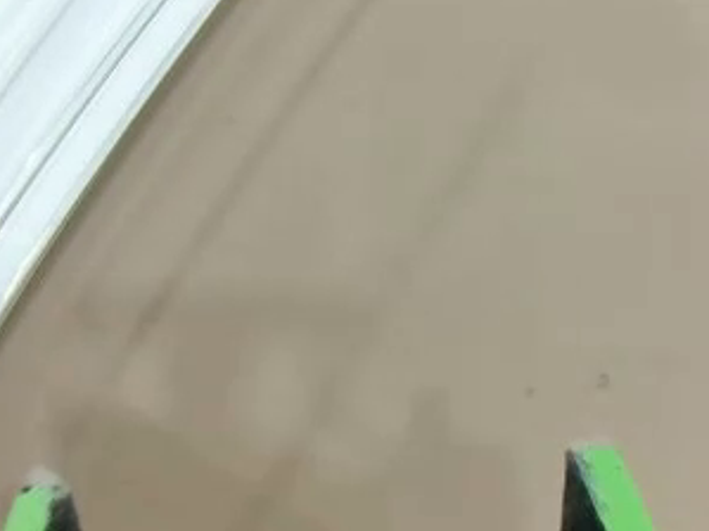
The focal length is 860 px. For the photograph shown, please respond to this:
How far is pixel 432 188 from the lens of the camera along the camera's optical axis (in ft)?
0.895

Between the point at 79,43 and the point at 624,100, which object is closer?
the point at 79,43

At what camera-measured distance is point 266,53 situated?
0.879ft

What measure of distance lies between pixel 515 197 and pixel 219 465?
0.416ft

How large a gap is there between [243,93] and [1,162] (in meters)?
0.078

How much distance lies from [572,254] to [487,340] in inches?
1.64

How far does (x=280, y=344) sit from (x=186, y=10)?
0.107m

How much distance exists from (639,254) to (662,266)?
0.40 inches

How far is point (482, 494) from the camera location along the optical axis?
26.4cm

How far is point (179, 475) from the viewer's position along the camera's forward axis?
249 millimetres

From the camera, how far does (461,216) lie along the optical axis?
27.3 cm

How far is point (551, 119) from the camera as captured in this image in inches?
11.15

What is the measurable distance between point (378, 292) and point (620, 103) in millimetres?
110

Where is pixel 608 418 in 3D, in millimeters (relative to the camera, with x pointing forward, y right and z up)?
(275, 84, -51)

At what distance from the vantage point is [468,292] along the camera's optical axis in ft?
0.888

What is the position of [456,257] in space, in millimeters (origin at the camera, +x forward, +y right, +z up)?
(272, 32, 3)

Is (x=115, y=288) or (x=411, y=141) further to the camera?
(x=411, y=141)

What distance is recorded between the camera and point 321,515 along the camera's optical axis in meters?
0.255

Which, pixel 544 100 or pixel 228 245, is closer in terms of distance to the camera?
pixel 228 245

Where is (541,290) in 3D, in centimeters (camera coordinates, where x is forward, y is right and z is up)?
(27.6, 6.1, -0.8)

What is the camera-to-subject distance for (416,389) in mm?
264
